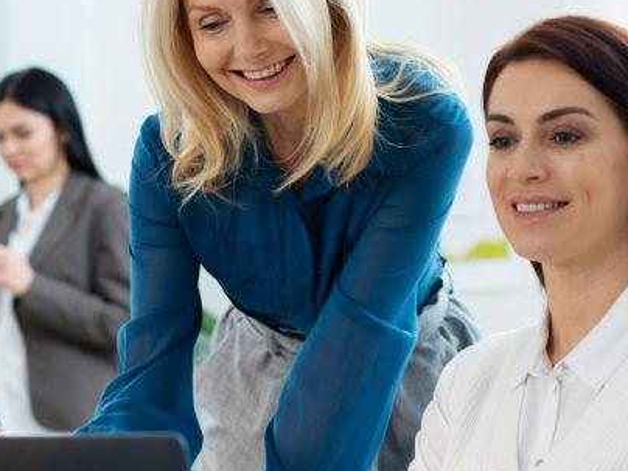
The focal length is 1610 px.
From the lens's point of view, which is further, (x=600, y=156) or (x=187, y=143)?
(x=187, y=143)

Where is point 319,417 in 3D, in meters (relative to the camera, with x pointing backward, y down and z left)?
(-1.89, 0.21, -0.01)

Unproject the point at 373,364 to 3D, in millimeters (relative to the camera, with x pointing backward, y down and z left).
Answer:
(-1913, 153, -71)

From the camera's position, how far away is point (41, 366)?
4.39 metres

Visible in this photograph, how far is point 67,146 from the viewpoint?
173 inches

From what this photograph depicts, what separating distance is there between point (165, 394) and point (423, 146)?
436mm

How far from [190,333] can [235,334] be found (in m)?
0.25

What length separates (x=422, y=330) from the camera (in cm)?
219

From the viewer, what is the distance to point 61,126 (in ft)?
14.4

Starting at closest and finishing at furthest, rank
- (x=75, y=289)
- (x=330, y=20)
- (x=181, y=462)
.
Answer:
(x=181, y=462), (x=330, y=20), (x=75, y=289)

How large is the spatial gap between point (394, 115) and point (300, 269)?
0.76 ft

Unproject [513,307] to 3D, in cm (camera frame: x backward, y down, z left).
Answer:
(-472, 21, -58)

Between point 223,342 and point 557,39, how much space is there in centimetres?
83

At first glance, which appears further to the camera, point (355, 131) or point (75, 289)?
point (75, 289)

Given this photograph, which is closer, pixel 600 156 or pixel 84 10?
pixel 600 156

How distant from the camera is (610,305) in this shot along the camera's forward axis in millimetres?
1610

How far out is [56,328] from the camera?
171 inches

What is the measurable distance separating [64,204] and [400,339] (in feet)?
8.40

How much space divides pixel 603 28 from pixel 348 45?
41 cm

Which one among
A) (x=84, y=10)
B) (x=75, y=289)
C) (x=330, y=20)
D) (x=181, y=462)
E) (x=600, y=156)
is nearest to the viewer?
(x=181, y=462)

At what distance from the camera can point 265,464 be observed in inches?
80.7

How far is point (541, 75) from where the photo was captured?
1.63 meters

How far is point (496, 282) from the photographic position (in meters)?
4.75
